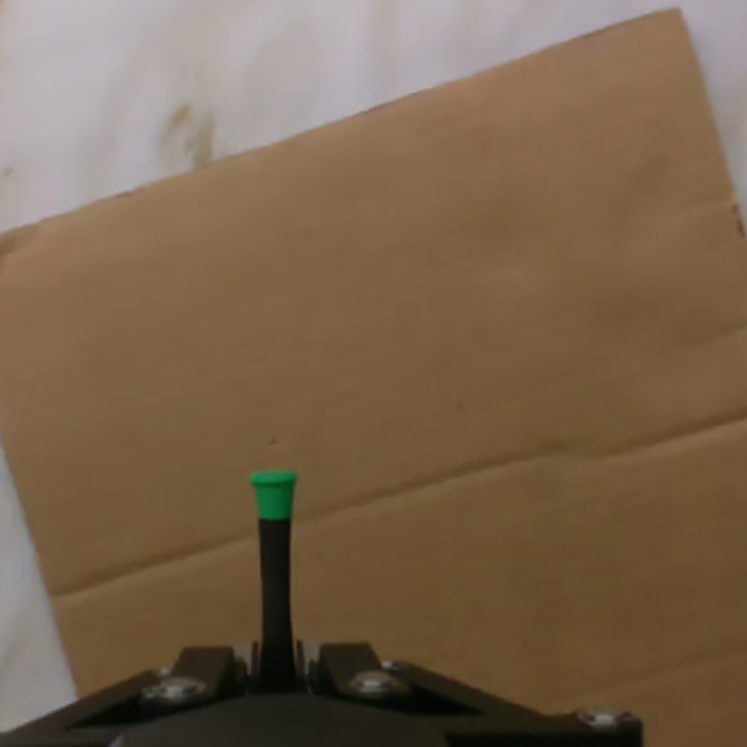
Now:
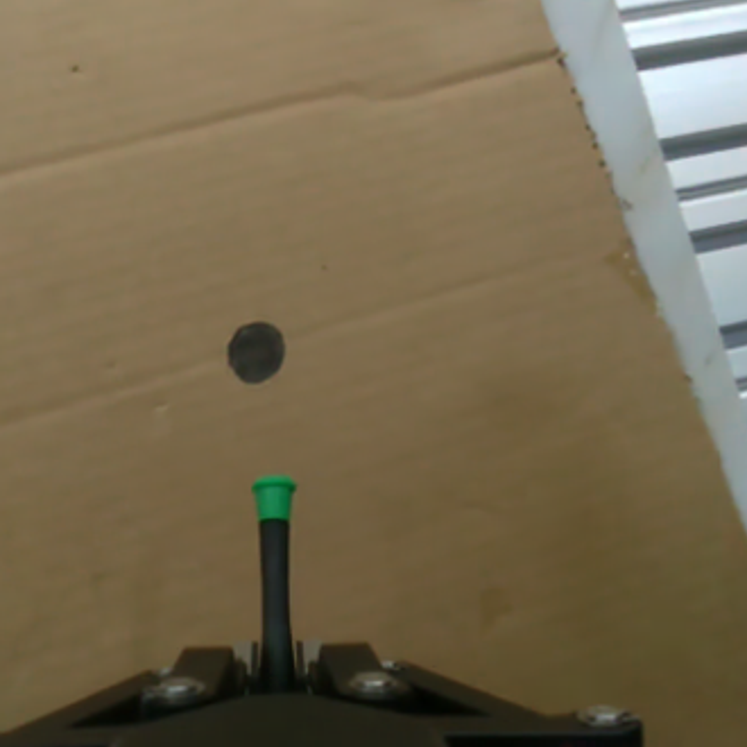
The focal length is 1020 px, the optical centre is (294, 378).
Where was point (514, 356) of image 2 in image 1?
[728, 746]
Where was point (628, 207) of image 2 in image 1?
out of view
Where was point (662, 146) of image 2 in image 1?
out of view
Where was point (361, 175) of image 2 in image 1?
[562, 545]
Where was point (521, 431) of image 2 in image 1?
out of view
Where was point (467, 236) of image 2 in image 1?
[679, 612]
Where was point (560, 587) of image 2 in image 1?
out of view
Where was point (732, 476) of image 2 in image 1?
out of view
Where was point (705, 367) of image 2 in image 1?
out of view
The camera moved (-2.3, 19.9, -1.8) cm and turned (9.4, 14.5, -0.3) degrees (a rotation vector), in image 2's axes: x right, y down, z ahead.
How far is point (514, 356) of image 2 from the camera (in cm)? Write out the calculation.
Same point in image 1: (728, 746)
Lens distortion: small
Without the rotation = (728, 746) rotated by (-9.4, -14.5, 0.3) degrees = (465, 915)
Disparity in y = 915 - 356 = 559 px
Pixels from centre = 915 - 378 = 537 px
Depth = (focal length * move down - pixels from centre * move ahead) / disparity = (1020 * 19.9 - 537 * (-1.8)) / 559 = (20298 - (-966.6)) / 559 = 21264.6 / 559 = 38.0 cm
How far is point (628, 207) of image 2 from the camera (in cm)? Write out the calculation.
Same point in image 1: out of view, so can't triangulate
Depth by eye ~ 40.6 cm
